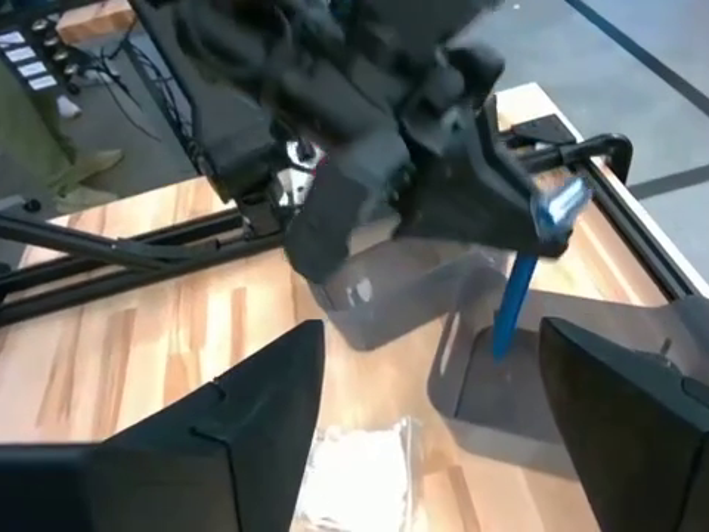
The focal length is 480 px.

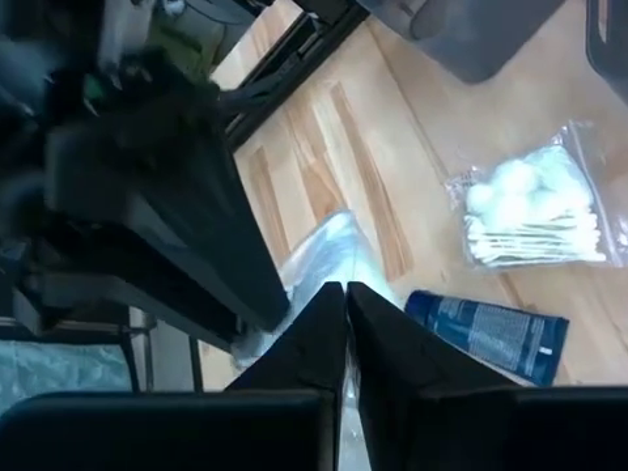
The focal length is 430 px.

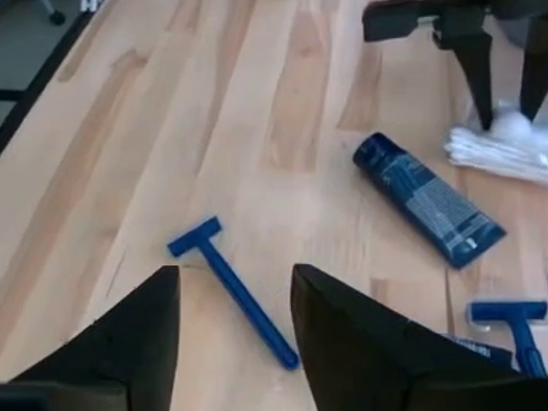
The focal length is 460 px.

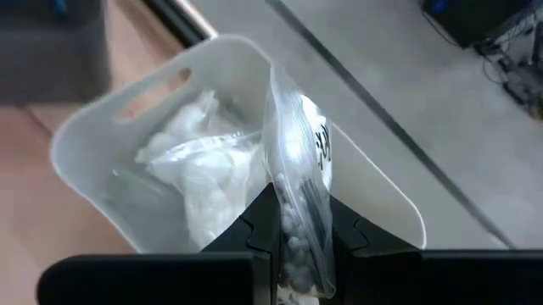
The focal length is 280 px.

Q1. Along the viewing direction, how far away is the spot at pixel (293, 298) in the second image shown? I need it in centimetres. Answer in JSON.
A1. {"value_cm": 14.3}

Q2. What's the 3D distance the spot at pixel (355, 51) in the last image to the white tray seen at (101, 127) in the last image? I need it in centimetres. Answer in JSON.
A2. {"value_cm": 172.3}

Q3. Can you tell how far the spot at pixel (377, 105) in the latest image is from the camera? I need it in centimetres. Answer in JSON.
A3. {"value_cm": 154.2}

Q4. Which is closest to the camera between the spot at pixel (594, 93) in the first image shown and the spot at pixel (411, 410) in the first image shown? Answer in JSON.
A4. {"value": "spot at pixel (411, 410) in the first image shown"}

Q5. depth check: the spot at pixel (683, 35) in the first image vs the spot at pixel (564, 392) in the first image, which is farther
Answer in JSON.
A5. {"value": "spot at pixel (683, 35) in the first image"}

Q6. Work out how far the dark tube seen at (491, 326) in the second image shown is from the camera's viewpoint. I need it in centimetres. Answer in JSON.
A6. {"value_cm": 28.5}

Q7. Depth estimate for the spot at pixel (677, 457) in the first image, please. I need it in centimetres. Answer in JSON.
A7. {"value_cm": 6.0}

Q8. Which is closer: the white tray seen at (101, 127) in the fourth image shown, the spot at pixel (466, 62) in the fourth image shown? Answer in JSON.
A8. {"value": "white tray seen at (101, 127) in the fourth image shown"}

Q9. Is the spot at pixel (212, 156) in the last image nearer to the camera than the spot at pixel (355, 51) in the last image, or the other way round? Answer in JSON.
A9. {"value": "spot at pixel (212, 156) in the last image"}

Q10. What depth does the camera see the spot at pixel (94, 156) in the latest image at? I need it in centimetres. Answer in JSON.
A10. {"value_cm": 16.0}

